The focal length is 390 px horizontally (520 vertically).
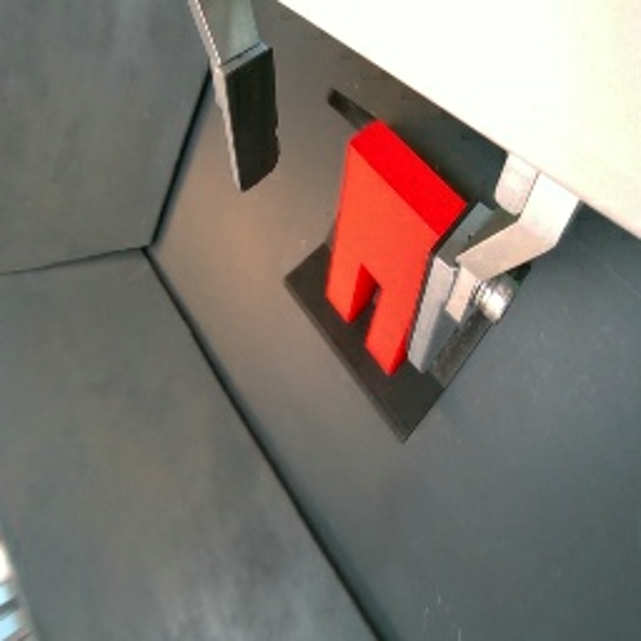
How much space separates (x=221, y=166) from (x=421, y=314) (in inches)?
11.02

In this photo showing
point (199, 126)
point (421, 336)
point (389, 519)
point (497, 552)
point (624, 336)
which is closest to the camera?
point (421, 336)

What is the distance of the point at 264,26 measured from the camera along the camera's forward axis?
12.66 inches

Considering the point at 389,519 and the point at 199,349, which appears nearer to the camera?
the point at 389,519

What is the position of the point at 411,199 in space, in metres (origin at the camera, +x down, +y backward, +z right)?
(-0.043, -0.183, 0.046)

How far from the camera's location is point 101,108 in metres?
0.359

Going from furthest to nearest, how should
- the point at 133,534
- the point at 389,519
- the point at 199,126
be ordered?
1. the point at 199,126
2. the point at 133,534
3. the point at 389,519

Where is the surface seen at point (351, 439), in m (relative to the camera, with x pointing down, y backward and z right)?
(0.070, -0.308, 0.030)

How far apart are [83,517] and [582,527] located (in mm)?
373

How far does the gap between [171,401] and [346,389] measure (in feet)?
0.562

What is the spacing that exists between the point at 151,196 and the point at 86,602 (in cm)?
27.8

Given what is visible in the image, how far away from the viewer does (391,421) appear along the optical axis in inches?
9.77

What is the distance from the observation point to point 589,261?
0.704 ft

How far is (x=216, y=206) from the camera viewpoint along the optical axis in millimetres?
368

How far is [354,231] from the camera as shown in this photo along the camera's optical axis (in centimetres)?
22.3

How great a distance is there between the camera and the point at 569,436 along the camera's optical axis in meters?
0.227

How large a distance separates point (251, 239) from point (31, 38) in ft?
0.753

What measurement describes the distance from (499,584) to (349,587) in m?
0.119

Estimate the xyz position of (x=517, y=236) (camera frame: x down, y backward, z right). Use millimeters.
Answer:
(-16, -98, 51)

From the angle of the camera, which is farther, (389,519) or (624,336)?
(389,519)

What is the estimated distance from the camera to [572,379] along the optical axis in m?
0.224

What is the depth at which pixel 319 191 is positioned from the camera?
0.305 m

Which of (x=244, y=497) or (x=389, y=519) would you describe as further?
(x=244, y=497)
